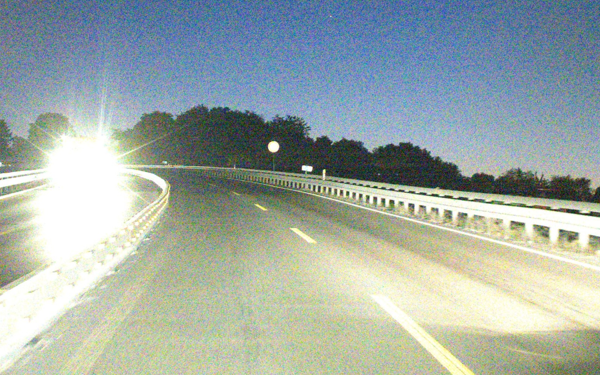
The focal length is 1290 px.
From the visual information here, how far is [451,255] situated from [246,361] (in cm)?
1240

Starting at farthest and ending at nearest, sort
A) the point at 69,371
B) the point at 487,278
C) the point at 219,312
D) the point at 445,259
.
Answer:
the point at 445,259
the point at 487,278
the point at 219,312
the point at 69,371

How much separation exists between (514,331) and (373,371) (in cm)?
293

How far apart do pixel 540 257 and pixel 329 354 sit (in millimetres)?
11934

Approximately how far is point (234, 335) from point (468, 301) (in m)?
4.09

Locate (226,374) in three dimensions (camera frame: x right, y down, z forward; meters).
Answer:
(-0.53, 1.34, 9.34)

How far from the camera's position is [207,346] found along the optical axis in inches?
420

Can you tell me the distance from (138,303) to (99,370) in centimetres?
462

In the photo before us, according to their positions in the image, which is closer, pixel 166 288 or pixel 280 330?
pixel 280 330

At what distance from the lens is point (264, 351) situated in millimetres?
10533

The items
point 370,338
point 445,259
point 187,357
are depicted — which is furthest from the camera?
point 445,259

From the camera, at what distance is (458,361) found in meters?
10.1

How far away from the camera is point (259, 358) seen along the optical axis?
33.3 ft

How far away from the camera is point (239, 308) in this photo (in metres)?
13.6

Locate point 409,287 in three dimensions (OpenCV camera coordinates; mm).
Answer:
(1369, 1235, 16151)

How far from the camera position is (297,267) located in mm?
19129

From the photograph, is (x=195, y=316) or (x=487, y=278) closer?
(x=195, y=316)

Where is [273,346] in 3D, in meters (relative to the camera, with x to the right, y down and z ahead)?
(-0.22, 1.32, 10.81)

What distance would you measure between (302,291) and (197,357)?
532 cm

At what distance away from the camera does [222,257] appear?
20732 millimetres

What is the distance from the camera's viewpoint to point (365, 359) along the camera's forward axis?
10.1 meters

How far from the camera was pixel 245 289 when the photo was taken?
1547 centimetres
